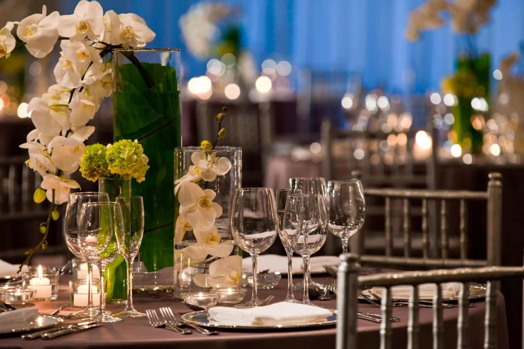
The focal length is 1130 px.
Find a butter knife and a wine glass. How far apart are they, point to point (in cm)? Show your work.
Butter knife: at (53, 330), depth ≈ 206.8 cm
Wine glass: at (73, 237), depth ≈ 213.6 cm
Offset in the image plane ≈ 16.9 cm
Depth offset = 213.6 − 206.8 = 6.8 cm
Straight-line distance = √(offset in the image plane² + depth offset²) = √(16.9² + 6.8²) = 18.2 cm
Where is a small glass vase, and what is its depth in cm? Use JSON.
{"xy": [208, 247], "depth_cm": 235.3}
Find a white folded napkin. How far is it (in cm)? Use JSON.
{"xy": [270, 314], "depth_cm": 209.3}
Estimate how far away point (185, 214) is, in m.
2.366
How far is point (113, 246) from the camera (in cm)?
214.4
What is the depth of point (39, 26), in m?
2.381
